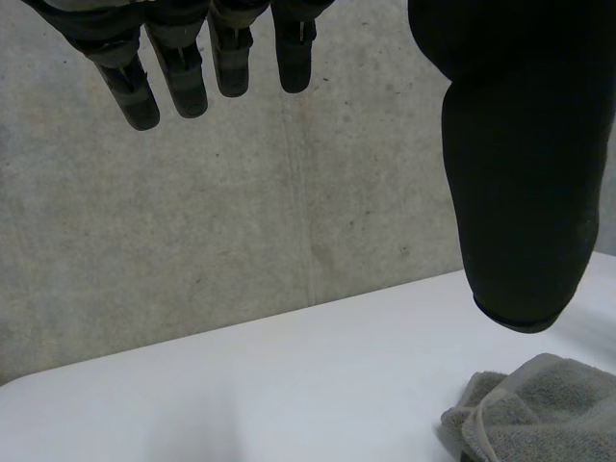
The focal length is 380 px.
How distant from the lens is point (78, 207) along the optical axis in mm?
611

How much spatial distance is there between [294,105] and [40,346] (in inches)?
23.70

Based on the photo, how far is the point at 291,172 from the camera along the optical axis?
696 millimetres

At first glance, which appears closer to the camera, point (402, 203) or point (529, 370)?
point (529, 370)

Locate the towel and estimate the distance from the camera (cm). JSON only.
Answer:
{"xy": [539, 409], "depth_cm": 36.3}

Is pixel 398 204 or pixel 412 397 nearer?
pixel 412 397

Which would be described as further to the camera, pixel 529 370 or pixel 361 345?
pixel 361 345

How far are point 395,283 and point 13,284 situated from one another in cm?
69.2

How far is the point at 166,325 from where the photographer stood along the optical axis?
2.255ft

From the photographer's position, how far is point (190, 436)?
451 millimetres

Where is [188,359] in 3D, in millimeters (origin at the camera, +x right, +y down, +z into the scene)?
(-199, 207, 620)

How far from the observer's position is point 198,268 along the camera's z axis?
26.91 inches

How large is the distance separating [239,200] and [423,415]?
0.446 m

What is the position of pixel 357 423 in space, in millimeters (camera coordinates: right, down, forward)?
(57, 221, 439)

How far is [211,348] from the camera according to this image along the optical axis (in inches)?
25.40

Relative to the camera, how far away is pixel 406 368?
1.725ft

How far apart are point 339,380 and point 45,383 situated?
47.5 centimetres

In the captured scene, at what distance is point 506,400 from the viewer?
0.352 metres
